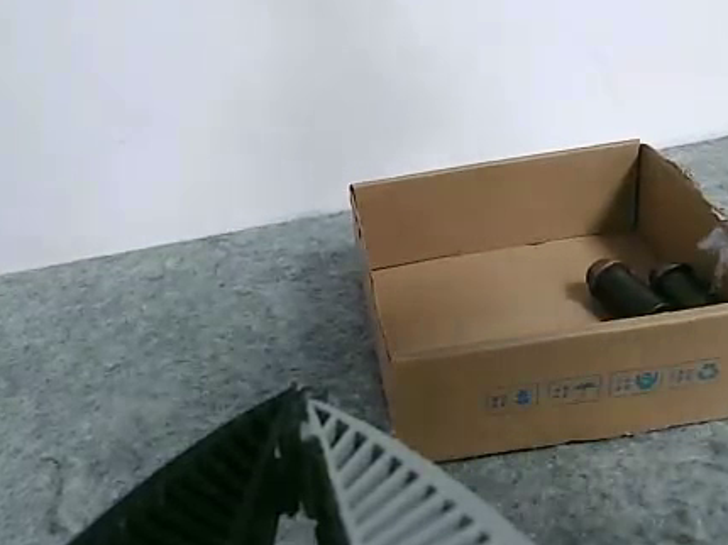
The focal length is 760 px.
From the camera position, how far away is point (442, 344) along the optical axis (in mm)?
348

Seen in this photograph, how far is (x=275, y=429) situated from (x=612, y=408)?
19.5cm

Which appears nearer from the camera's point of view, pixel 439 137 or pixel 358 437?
pixel 358 437

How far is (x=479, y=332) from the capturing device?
352mm

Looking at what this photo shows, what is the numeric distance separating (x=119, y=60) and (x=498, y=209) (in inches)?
8.77

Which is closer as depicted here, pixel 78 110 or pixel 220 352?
pixel 220 352

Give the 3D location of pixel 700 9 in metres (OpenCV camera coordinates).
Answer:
(0.197, -0.154, 0.459)

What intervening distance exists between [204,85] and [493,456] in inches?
10.57

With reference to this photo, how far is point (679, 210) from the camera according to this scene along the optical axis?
0.36m

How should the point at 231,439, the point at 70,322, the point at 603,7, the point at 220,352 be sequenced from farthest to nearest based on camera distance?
1. the point at 603,7
2. the point at 70,322
3. the point at 220,352
4. the point at 231,439

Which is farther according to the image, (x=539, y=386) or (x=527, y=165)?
(x=527, y=165)

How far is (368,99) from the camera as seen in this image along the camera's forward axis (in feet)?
1.49

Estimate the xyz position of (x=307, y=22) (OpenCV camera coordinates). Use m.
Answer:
(-0.032, -0.139, 0.428)

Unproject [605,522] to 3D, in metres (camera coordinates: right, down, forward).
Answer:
(0.081, 0.084, 0.256)

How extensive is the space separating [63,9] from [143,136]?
0.08 meters

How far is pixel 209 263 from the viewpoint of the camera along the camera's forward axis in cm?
44.3

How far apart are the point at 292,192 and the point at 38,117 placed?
15.1 centimetres

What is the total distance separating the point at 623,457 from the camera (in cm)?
27.9

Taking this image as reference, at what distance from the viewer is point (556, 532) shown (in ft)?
0.84

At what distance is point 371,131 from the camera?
464 millimetres

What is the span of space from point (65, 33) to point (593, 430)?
334 mm

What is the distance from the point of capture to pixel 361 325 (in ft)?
1.22

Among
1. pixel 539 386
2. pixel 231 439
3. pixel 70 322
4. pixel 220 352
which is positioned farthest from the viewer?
pixel 70 322
